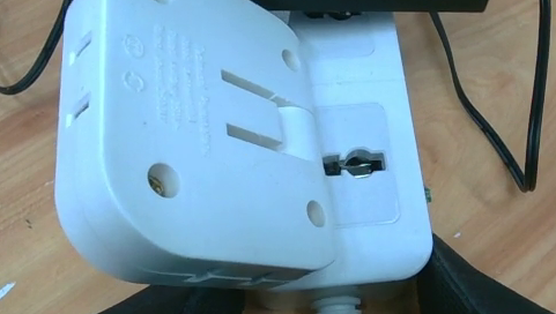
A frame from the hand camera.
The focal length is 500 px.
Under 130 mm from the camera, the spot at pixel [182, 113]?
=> yep
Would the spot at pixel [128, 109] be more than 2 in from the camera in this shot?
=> yep
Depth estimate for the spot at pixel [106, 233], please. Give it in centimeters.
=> 7.6 cm
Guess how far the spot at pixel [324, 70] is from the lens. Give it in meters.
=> 0.139 m
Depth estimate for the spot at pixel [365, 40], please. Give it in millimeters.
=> 143 mm
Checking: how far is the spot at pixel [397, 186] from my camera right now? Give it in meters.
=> 0.124 m
